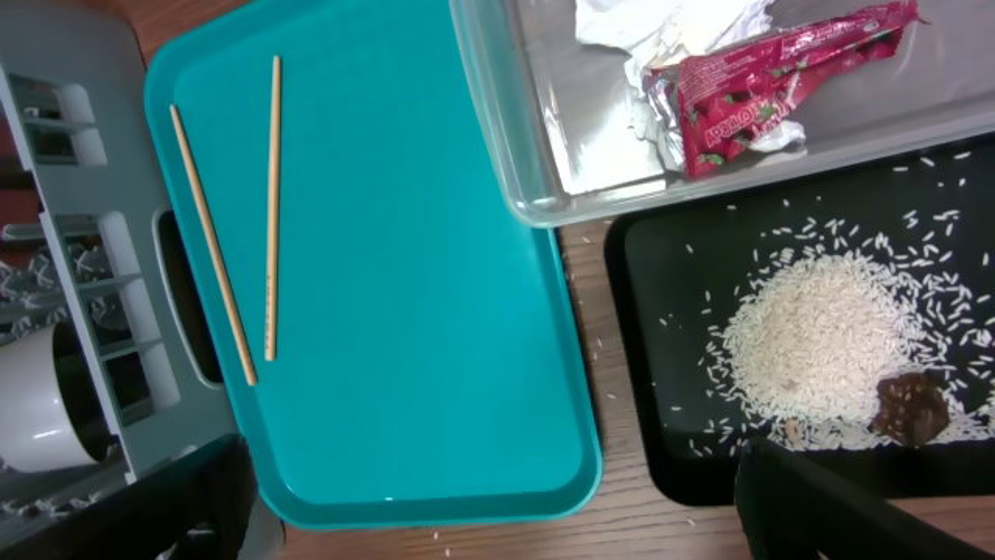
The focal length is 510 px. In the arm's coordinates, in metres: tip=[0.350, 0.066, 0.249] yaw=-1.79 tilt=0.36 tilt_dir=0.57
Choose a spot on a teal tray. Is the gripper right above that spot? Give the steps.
Teal tray: at (420, 343)
Going straight down, the gripper lands at: (595, 266)
Error right in the picture ≈ -0.127 m
Error up in the picture ≈ -0.064 m
Picture right, in the arm's axes = (cos(yaw), sin(yaw)) = (cos(-1.79), sin(-1.79)) = (-0.217, -0.976)
Picture up, in the arm's axes = (-sin(yaw), cos(yaw)) = (0.976, -0.217)
Move = error right · picture right + error up · picture up = -0.127 · (-0.217, -0.976) + (-0.064) · (0.976, -0.217) = (-0.035, 0.138) m
Goal = tip + move = (0.350, 0.066) + (-0.035, 0.138) = (0.315, 0.204) m
Length of the move = √((-0.035)² + 0.138²) = 0.142 m
Lined up (within 0.02 m)? 0.142 ≥ 0.02, so no
